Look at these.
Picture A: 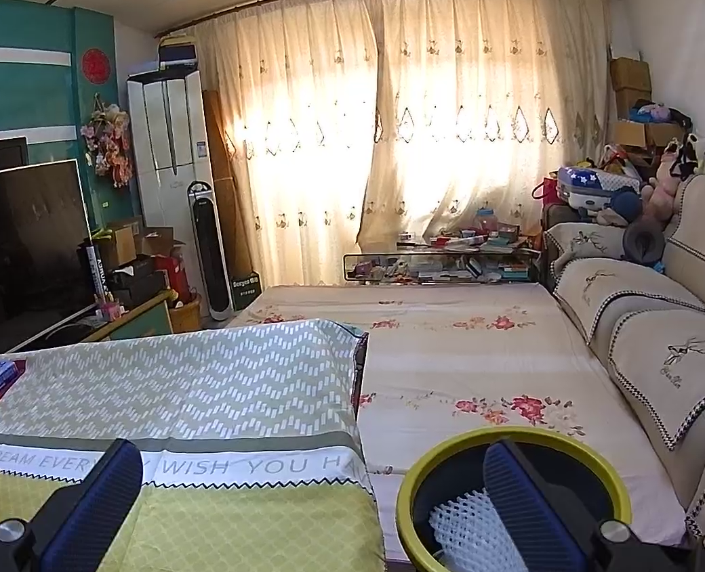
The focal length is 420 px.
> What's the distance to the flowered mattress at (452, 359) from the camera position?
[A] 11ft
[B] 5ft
[B] 5ft
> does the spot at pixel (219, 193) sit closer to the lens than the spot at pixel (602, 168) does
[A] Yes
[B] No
[B] No
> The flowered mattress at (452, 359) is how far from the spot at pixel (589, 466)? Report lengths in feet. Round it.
4ft.
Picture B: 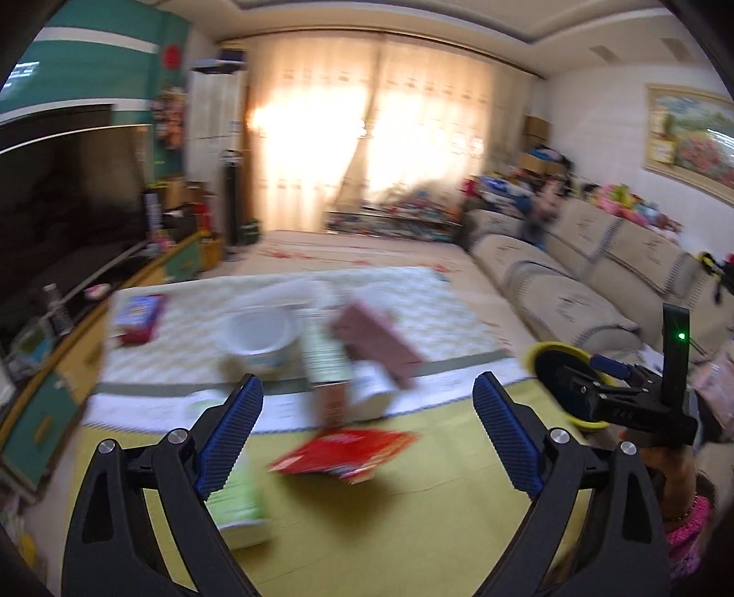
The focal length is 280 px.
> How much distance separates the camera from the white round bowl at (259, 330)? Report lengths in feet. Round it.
1ft.
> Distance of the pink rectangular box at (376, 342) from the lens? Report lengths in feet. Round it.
1ft.
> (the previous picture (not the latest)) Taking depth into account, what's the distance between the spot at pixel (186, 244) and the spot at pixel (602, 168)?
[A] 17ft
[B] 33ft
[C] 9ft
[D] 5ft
[C] 9ft
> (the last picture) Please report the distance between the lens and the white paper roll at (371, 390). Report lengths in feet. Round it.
1ft.
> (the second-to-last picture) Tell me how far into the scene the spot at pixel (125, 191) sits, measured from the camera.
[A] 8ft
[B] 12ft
[A] 8ft
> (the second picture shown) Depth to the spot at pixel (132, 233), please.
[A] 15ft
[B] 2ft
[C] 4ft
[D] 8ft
[C] 4ft
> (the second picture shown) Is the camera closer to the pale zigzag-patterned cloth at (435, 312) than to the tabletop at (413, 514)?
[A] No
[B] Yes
[A] No
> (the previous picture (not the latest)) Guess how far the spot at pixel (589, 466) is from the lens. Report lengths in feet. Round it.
1ft.
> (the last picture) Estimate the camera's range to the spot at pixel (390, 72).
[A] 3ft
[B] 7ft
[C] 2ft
[B] 7ft
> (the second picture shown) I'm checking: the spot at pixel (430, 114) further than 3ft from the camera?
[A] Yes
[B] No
[A] Yes
